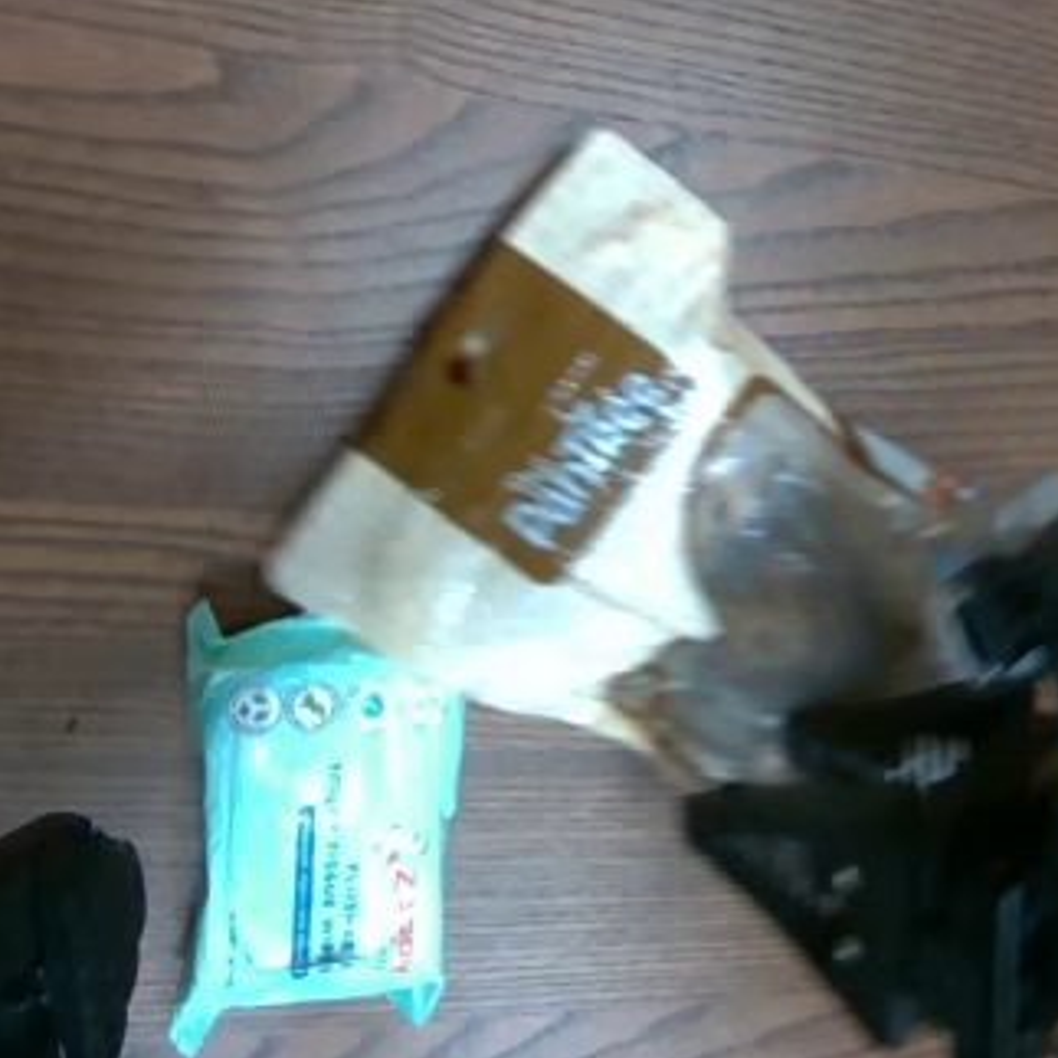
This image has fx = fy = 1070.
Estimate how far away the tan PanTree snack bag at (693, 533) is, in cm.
31.3
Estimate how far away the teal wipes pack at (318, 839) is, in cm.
30.1
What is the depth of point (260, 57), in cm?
28.2
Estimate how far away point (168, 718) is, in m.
0.30
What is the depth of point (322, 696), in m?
0.29
